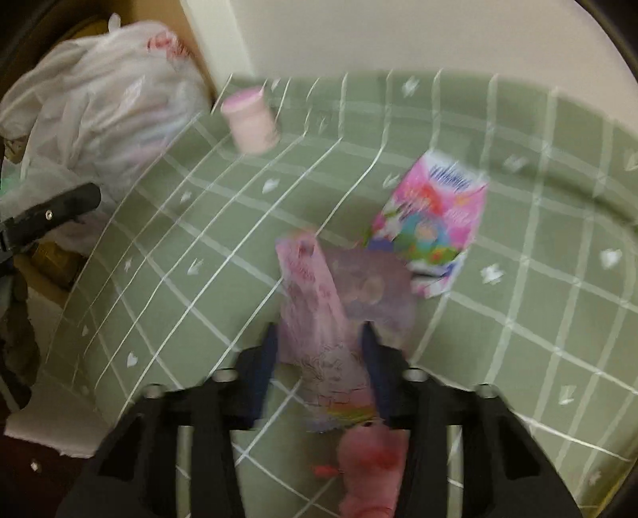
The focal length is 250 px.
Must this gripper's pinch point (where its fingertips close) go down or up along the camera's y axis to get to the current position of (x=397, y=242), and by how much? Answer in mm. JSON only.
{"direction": "up", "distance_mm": 53}

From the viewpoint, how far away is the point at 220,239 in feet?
0.650

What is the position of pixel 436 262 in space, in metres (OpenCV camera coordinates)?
(0.076, -0.003, 0.147)

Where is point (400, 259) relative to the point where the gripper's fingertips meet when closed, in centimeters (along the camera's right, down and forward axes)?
(4.9, -4.1, 1.7)

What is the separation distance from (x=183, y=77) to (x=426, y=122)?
26.3cm

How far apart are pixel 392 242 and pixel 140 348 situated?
214mm

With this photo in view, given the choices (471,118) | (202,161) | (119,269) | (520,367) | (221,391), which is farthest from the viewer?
(202,161)

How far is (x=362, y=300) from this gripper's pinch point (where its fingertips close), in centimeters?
3.1

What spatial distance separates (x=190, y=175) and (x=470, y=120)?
0.295m

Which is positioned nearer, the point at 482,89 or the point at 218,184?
the point at 482,89

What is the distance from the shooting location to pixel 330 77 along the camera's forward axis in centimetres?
20.7

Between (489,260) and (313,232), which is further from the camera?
(313,232)

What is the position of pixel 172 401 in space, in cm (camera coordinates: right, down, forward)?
(-5.2, 4.7, 6.6)

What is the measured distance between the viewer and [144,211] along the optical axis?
234 millimetres

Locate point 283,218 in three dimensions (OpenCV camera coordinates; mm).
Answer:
(-29, -39, 194)

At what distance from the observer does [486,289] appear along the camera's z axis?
133 mm

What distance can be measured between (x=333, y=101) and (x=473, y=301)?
0.224 metres

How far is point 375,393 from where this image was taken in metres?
0.081

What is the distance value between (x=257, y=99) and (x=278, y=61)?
83 mm

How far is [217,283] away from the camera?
0.578 ft

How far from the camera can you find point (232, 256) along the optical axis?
7.31 inches

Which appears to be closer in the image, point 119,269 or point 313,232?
point 313,232

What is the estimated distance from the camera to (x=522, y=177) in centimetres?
12.5

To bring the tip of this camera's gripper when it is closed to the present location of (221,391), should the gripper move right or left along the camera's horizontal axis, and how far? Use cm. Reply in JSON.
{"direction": "left", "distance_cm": 3.3}

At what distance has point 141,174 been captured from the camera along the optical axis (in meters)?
0.210

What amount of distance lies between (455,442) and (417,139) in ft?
0.741

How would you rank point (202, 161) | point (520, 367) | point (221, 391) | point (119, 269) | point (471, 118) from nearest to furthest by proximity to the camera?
point (221, 391) → point (520, 367) → point (471, 118) → point (119, 269) → point (202, 161)
